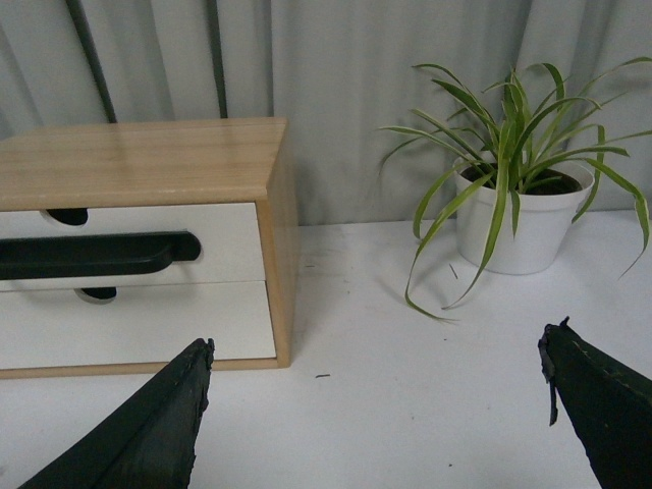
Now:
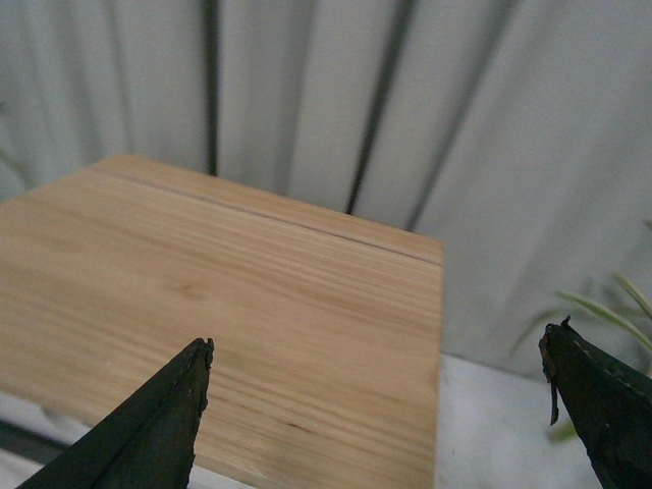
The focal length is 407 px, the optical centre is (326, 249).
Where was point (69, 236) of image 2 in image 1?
[20, 158]
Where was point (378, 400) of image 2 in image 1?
[239, 164]
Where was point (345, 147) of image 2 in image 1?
[202, 71]
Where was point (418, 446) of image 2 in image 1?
[262, 170]
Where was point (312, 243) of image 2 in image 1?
[194, 132]
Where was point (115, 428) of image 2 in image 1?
on the gripper
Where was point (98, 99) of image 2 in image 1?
[3, 91]
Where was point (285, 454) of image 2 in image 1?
[186, 184]
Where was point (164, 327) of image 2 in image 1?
[102, 170]
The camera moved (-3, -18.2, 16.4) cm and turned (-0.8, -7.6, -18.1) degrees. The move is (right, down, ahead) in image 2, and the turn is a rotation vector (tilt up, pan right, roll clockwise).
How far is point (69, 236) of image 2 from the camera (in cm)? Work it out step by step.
In image 1: (20, 158)
Lens distortion: small
Without the rotation = (20, 158) rotated by (0.8, 7.6, 18.1) degrees = (135, 83)
Shift in y = 83 - 236 = -153 px
Pixels from centre = 83 - 249 = -166 px
Depth = (focal length * move down - pixels from centre * move ahead) / shift = (407 * (-18.2) - (-166) * 16.4) / (-153) = (-7407.4 - (-2722.4)) / (-153) = -4685 / (-153) = 30.6 cm
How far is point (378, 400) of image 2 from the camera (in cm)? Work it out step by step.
In image 1: (239, 164)
Lens distortion: small
Without the rotation = (239, 164) rotated by (0.8, 7.6, 18.1) degrees = (324, 145)
Shift in y = 145 - 400 = -255 px
Pixels from centre = 145 - 249 = -104 px
Depth = (focal length * move down - pixels from centre * move ahead) / shift = (407 * (-18.2) - (-104) * 16.4) / (-255) = (-7407.4 - (-1705.6)) / (-255) = -5701.8 / (-255) = 22.4 cm
